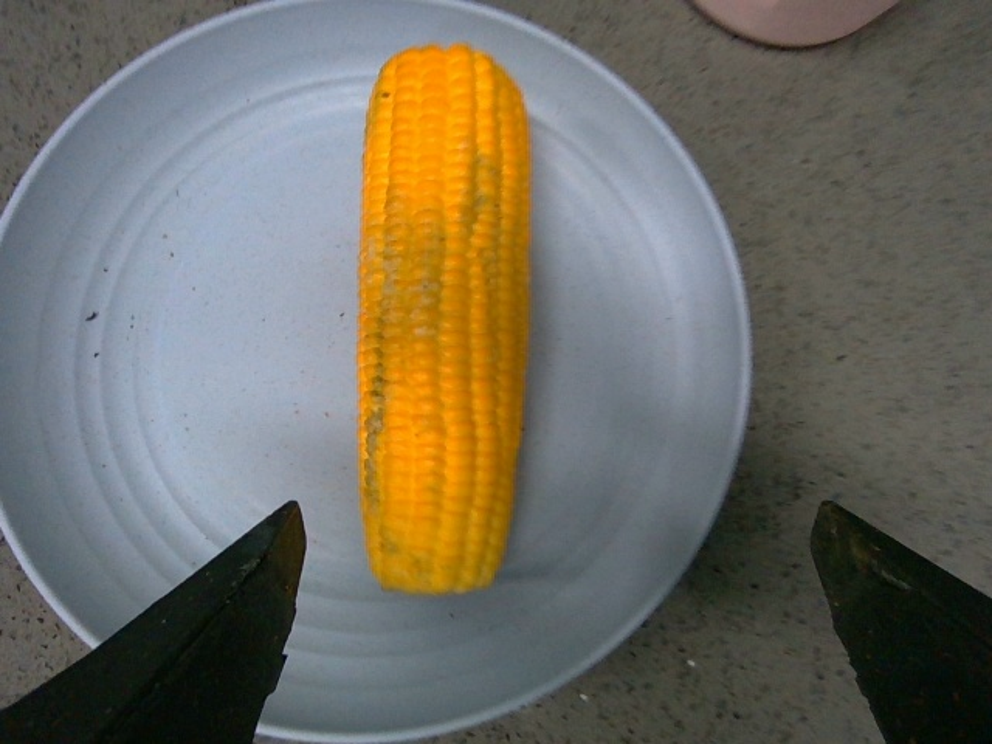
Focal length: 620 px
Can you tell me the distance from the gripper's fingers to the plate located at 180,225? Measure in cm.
16.4

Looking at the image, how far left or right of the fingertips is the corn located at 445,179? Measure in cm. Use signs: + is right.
-2.1

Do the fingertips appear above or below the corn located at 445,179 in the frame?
below

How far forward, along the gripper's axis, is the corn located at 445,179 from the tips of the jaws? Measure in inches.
3.3

